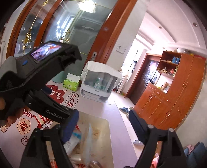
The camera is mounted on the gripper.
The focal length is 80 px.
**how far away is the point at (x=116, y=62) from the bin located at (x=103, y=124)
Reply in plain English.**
The distance is about 57.5 cm.

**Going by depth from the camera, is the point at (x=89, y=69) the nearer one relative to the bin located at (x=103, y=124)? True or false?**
False.

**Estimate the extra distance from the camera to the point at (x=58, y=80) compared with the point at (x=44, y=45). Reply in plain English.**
Around 54.8 cm, I think.

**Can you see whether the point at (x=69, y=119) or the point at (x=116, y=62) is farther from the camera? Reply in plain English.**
The point at (x=116, y=62), it's more distant.

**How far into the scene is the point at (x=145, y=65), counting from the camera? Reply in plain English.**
287.1 cm.

